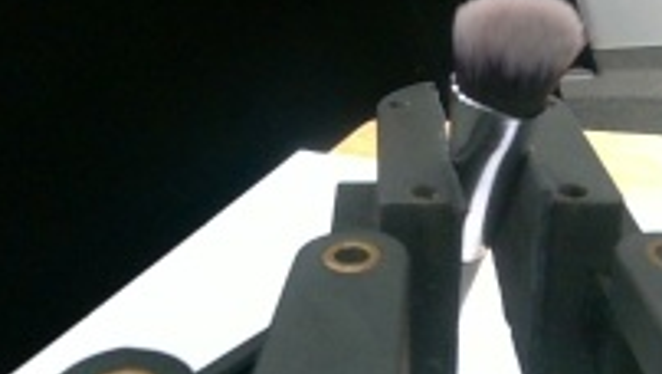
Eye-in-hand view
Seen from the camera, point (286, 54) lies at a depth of 145 centimetres.
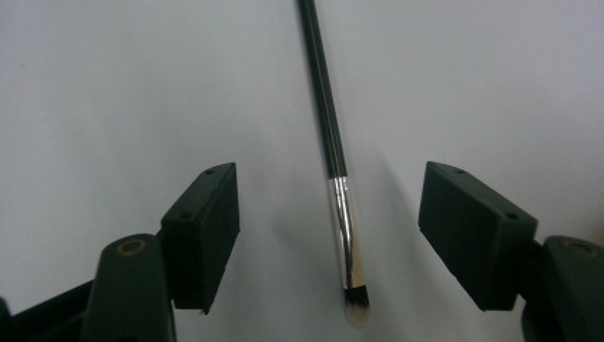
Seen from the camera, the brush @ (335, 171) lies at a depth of 12 centimetres.
